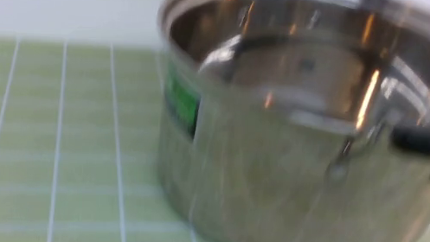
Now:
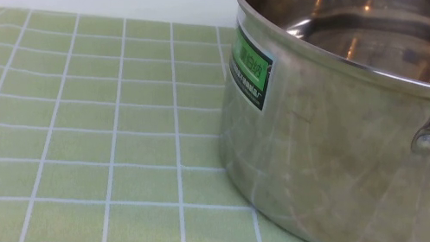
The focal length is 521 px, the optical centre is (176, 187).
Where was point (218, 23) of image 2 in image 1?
[156, 48]
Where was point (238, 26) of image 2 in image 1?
[170, 61]
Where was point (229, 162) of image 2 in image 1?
[167, 184]
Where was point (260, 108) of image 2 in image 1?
[192, 138]
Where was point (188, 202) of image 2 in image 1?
[129, 223]
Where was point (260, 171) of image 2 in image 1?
[196, 193]
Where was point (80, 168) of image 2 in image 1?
[23, 193]
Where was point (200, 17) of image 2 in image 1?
[139, 42]
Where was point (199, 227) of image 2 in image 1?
out of view
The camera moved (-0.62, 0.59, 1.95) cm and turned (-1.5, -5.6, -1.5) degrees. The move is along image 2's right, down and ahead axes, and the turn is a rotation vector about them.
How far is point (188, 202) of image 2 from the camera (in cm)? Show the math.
Same point in image 1: (129, 223)
Lens distortion: small
With the camera's turn undone = (129, 223) rotated by (1.5, 5.6, 1.5) degrees = (179, 209)
Disparity in x = 179 - 188 = -9 px, too small to triangulate
Depth by eye ≈ 38.4 cm
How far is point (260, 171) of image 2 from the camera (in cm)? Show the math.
Same point in image 1: (196, 193)
Lens distortion: small
With the camera's turn undone = (196, 193) rotated by (1.5, 5.6, 1.5) degrees = (247, 181)
Disparity in x = 247 - 260 = -13 px
Pixels from centre = 247 - 176 = 71 px
Depth = (focal length · move right - pixels from centre · move ahead) / disparity = (521 · (-0.62) - 71 · 1.95) / (-13) = (-323.02 - 138.45) / (-13) = -461.47 / (-13) = 35.5 cm
